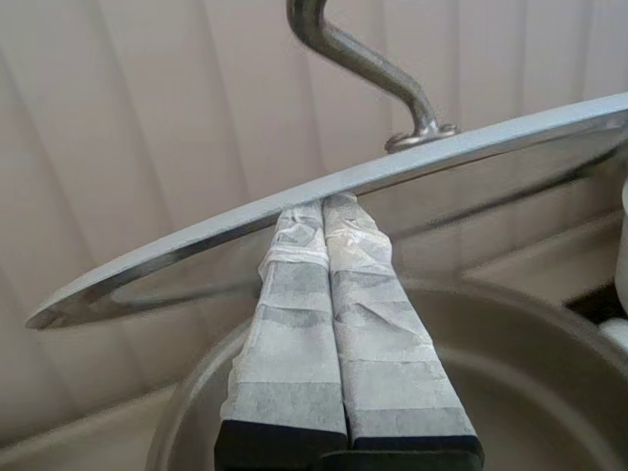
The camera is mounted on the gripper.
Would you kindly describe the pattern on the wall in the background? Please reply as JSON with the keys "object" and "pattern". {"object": "wall", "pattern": "parallel lines or grooves"}
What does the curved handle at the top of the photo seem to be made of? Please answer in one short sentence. It seems to be made of metal.
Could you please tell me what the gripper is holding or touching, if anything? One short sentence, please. The gripper's fingers are touching a round lid with a metal handle.
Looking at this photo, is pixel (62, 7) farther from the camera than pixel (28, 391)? no
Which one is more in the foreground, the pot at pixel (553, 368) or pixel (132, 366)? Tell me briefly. The pot at pixel (553, 368), I think.
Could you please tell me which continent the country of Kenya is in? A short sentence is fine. Kenya is in Africa.
